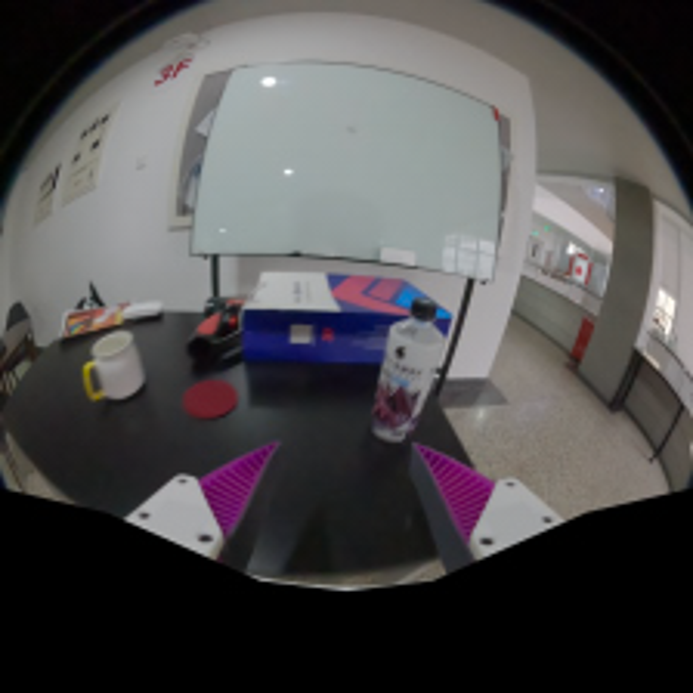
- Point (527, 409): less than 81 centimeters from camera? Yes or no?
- No.
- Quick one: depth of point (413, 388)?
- 30.7 centimeters, roughly.
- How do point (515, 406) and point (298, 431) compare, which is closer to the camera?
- Point (298, 431) sits closer.
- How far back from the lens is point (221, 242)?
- Its depth is about 84.5 centimeters.
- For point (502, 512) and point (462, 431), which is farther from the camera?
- Point (462, 431), by depth.
